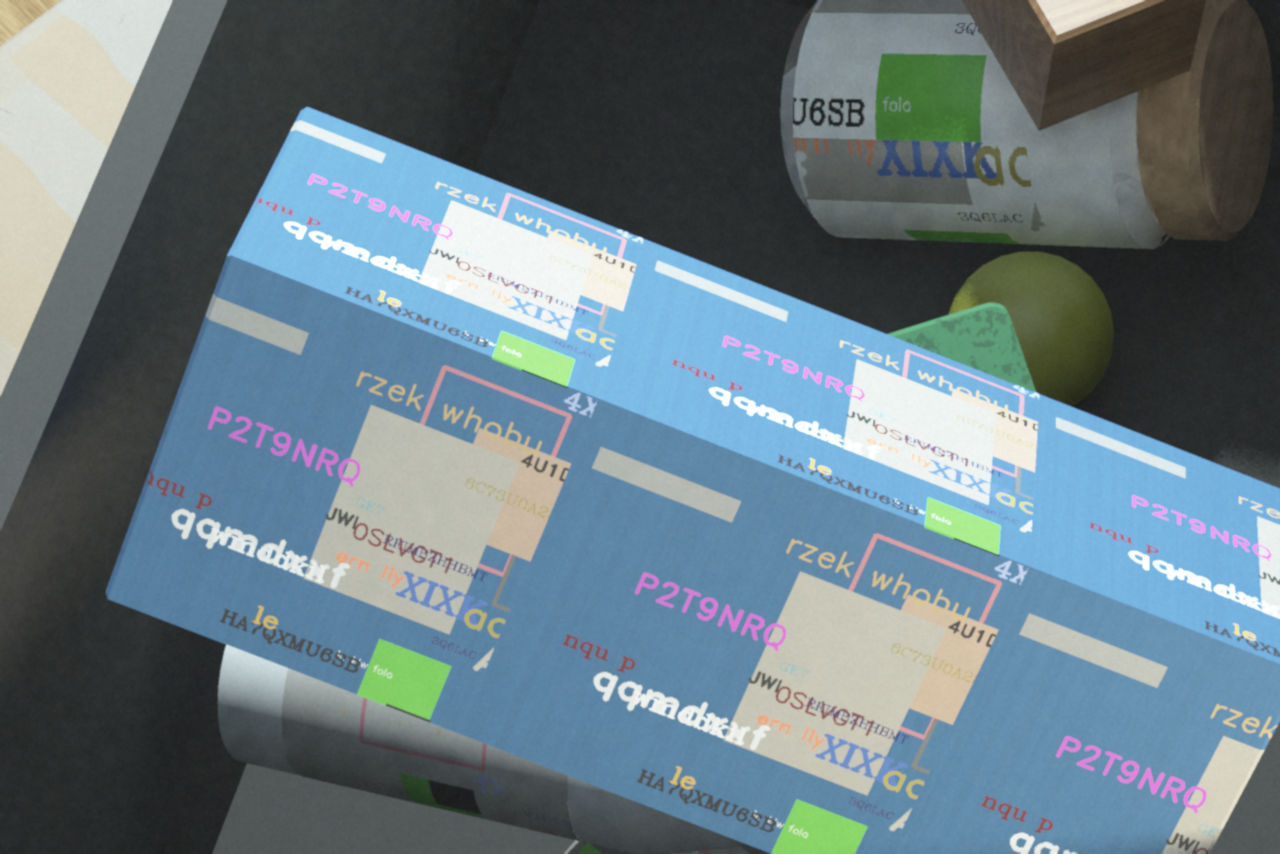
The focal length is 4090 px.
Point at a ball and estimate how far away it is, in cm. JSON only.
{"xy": [1048, 319], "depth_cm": 95.9}
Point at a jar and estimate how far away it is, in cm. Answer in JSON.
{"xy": [975, 157], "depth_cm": 95.4}
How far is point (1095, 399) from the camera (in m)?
0.992
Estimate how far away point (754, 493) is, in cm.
68.7
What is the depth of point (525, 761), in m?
0.833
